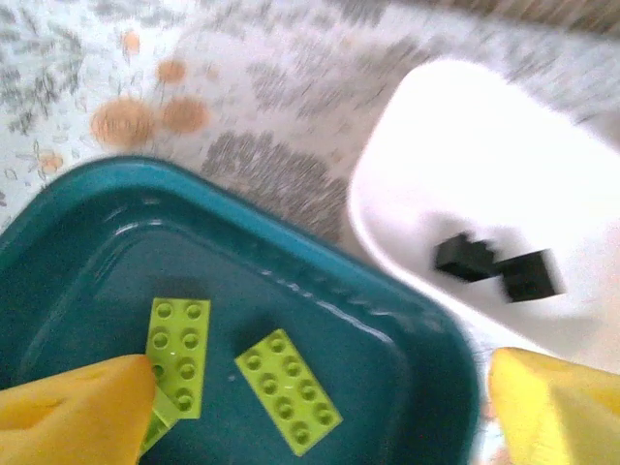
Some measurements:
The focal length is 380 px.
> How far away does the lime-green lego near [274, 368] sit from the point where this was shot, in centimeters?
21.6 centimeters
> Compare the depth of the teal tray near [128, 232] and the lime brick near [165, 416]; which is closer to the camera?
The lime brick
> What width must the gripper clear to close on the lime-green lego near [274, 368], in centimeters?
3.2 centimeters
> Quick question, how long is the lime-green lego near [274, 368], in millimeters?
64 millimeters
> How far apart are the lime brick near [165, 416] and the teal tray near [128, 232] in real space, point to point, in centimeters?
11.1 centimeters
